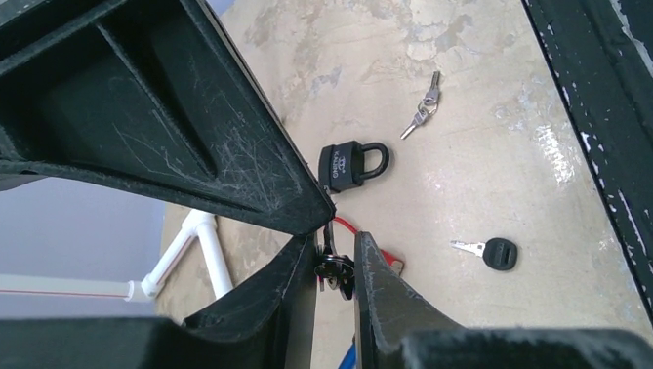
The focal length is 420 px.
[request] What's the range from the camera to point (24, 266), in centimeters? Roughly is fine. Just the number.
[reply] 66
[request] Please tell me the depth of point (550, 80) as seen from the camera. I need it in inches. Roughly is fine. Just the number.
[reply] 14
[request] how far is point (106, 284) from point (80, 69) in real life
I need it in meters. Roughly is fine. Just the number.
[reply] 0.68
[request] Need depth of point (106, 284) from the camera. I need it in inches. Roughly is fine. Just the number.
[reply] 28
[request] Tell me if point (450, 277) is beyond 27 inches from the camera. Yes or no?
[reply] no
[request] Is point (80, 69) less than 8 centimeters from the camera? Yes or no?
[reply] no
